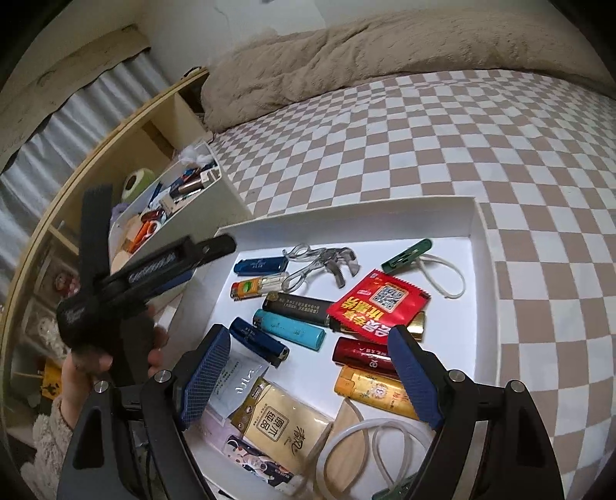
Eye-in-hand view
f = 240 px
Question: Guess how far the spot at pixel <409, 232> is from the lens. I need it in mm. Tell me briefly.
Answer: From the viewpoint of this photo, the spot at pixel <409, 232> is 214 millimetres away.

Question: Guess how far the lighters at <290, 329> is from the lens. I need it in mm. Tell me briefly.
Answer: From the viewpoint of this photo, the lighters at <290, 329> is 212 millimetres away.

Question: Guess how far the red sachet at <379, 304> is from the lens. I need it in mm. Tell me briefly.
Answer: From the viewpoint of this photo, the red sachet at <379, 304> is 184 millimetres away.

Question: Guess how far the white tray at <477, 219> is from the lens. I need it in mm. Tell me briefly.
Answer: From the viewpoint of this photo, the white tray at <477, 219> is 154 millimetres away.

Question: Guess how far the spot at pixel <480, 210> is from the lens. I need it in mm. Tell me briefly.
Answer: From the viewpoint of this photo, the spot at pixel <480, 210> is 147 millimetres away.

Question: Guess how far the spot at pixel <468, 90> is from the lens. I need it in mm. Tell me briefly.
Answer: From the viewpoint of this photo, the spot at pixel <468, 90> is 327 millimetres away.

